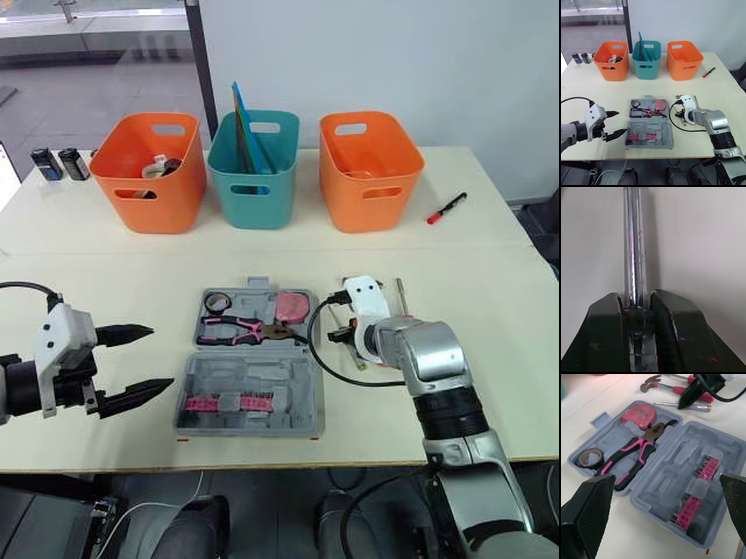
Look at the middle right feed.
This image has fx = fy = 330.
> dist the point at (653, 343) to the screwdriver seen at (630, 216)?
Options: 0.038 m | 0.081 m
0.038 m
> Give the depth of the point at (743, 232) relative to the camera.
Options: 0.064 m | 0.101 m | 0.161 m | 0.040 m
0.101 m
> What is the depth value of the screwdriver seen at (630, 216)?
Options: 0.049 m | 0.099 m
0.099 m
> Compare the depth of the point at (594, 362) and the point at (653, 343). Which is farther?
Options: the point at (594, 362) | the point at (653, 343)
the point at (653, 343)
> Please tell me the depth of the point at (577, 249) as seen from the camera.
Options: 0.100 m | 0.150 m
0.100 m
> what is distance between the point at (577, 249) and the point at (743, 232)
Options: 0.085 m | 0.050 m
0.050 m
